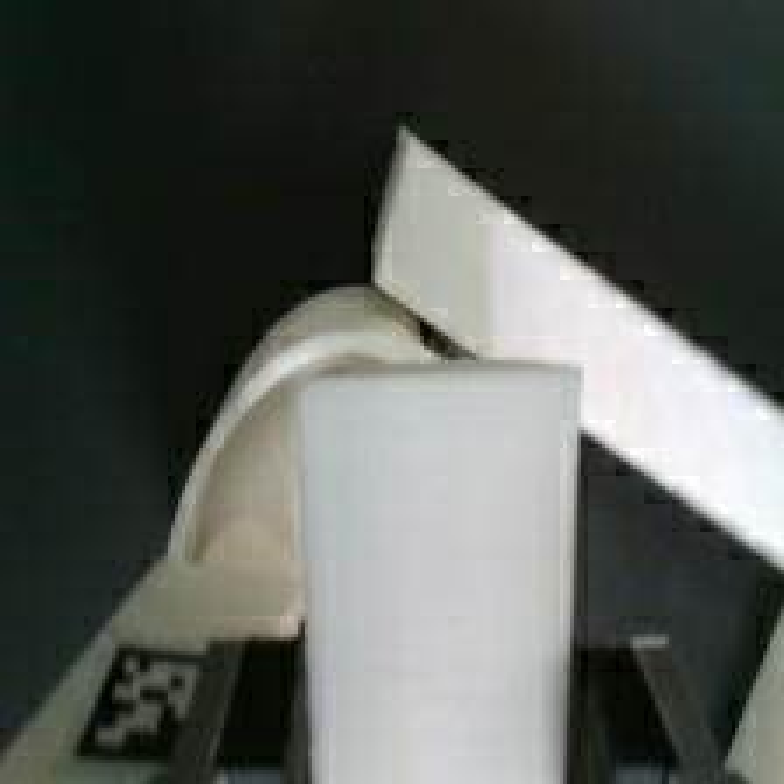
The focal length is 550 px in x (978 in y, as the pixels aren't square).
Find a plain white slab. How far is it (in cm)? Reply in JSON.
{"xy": [439, 498], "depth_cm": 7.6}
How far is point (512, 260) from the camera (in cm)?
12.8
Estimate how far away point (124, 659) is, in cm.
11.6
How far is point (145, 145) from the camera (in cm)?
14.7
